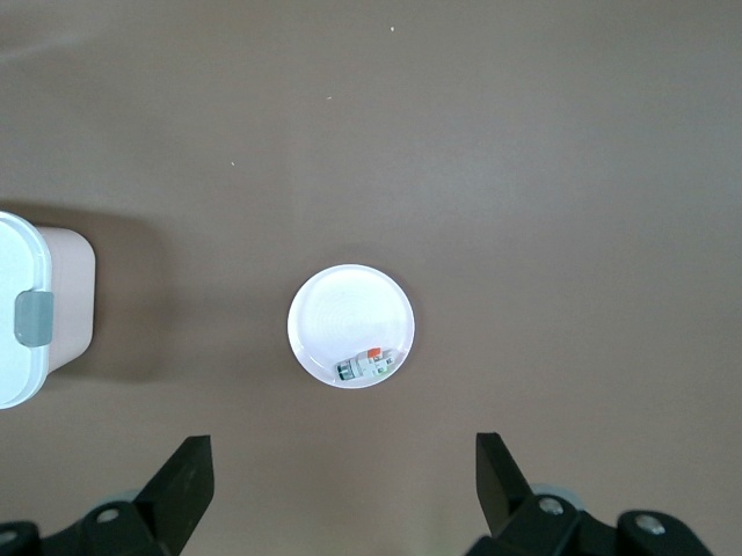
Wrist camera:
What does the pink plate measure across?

approximately 18.5 cm

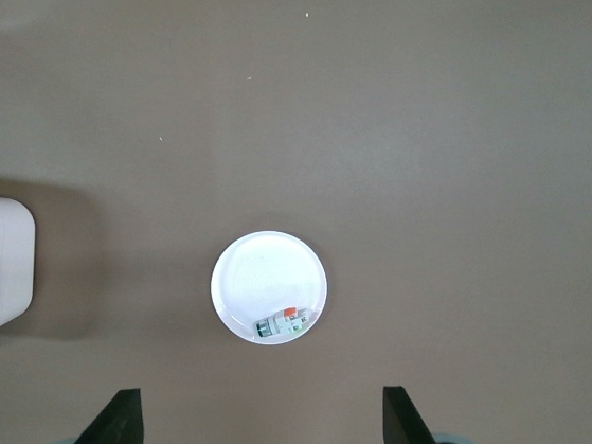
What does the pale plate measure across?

approximately 18.5 cm

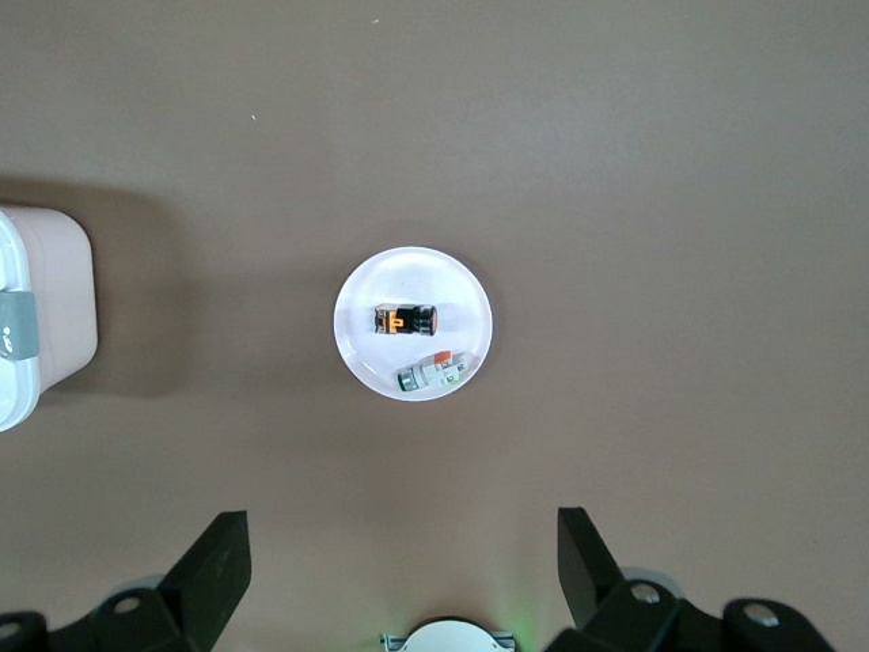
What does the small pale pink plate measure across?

approximately 18.7 cm

